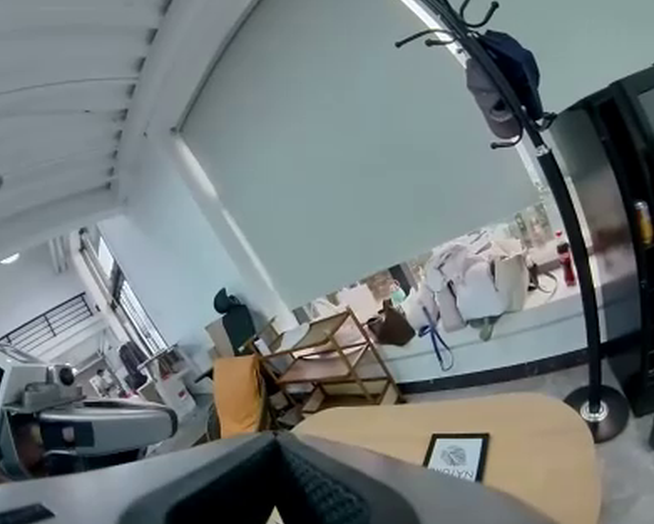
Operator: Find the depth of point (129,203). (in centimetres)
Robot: Approx. 230.6 centimetres
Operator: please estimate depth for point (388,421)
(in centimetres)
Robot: Approx. 73.2 centimetres
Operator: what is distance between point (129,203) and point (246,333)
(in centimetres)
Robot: Approx. 207.7 centimetres
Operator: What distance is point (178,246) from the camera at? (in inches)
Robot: Approx. 82.5 inches
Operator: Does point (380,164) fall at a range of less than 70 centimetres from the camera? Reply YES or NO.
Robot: NO
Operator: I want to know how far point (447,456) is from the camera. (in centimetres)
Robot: Approx. 49.9 centimetres
